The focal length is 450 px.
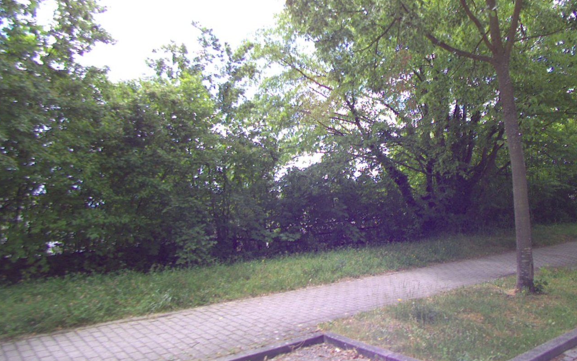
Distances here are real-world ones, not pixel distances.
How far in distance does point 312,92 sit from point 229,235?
5.63 m

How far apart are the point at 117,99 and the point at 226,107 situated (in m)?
3.76

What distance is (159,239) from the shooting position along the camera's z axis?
934cm

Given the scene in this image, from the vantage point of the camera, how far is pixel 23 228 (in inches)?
316

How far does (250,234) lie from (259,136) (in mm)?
2629

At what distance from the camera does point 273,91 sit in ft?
51.3

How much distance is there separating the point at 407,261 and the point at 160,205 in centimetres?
491

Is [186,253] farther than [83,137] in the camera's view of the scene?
Yes

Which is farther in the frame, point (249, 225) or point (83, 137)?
point (249, 225)

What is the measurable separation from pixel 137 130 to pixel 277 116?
4.03 m

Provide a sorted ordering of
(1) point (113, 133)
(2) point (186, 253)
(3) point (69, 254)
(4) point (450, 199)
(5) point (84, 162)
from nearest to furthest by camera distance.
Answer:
(5) point (84, 162), (1) point (113, 133), (2) point (186, 253), (3) point (69, 254), (4) point (450, 199)

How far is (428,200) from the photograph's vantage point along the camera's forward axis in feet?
44.5

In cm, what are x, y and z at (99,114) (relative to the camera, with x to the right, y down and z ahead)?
(-305, -103, 753)

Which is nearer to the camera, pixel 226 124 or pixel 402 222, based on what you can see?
pixel 226 124

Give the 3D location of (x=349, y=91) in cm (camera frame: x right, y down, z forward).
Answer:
(158, -222, 1165)

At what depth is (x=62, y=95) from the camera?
26.2 ft

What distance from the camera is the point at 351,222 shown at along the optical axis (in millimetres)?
14702

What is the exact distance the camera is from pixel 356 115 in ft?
46.2

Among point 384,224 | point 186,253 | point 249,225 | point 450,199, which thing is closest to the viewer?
point 186,253

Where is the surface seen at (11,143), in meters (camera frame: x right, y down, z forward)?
(-3.86, -0.50, 6.59)

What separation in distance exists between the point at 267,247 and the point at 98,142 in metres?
6.12

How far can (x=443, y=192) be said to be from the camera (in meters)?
12.9

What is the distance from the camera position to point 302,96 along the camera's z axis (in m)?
14.7
